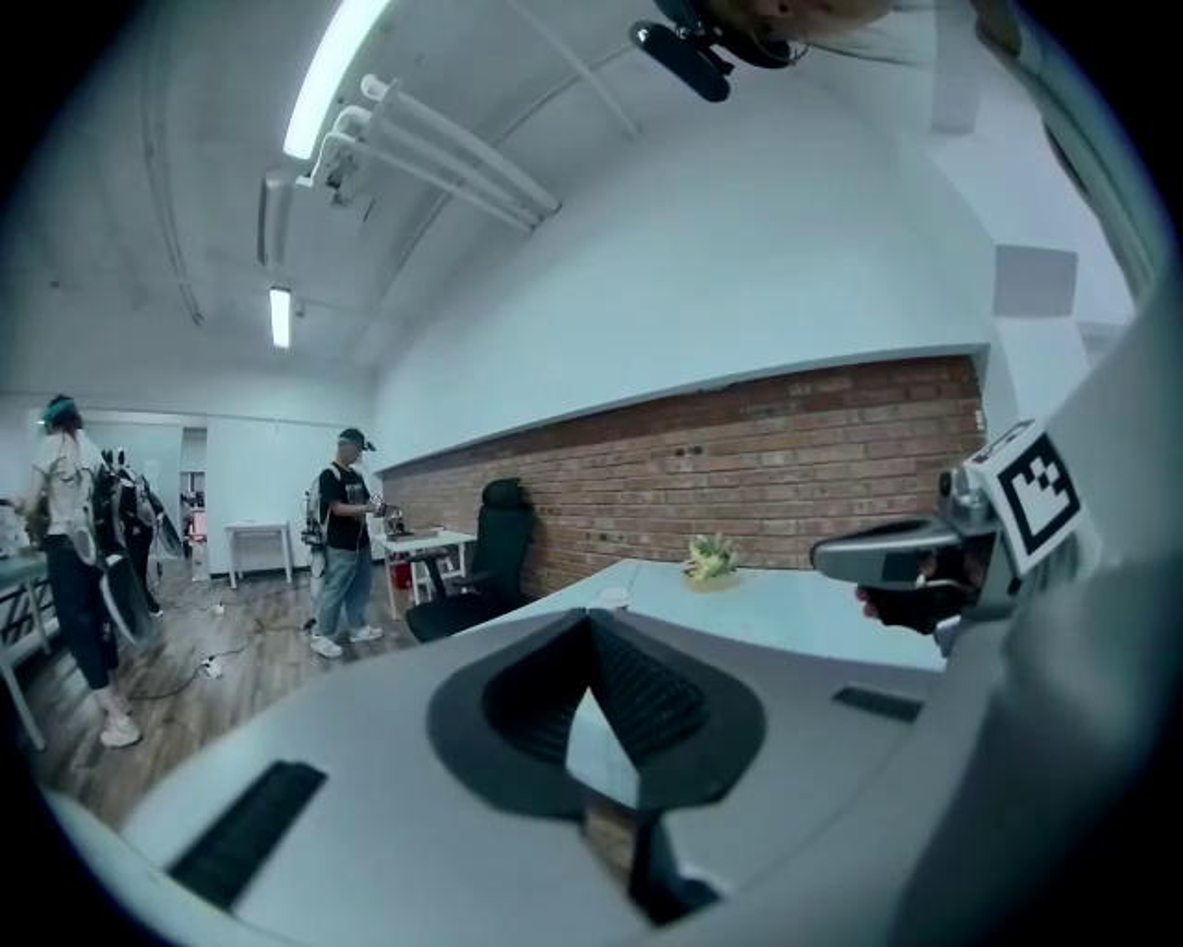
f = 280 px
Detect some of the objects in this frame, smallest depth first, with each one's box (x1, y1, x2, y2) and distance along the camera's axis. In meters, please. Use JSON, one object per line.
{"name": "white cup", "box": [592, 588, 632, 610], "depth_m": 0.565}
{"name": "green potted plant", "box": [684, 535, 739, 592], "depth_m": 0.759}
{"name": "black office chair", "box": [407, 479, 534, 642], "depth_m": 1.468}
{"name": "white table", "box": [375, 529, 477, 620], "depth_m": 1.614}
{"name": "red bin", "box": [390, 560, 412, 590], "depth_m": 2.769}

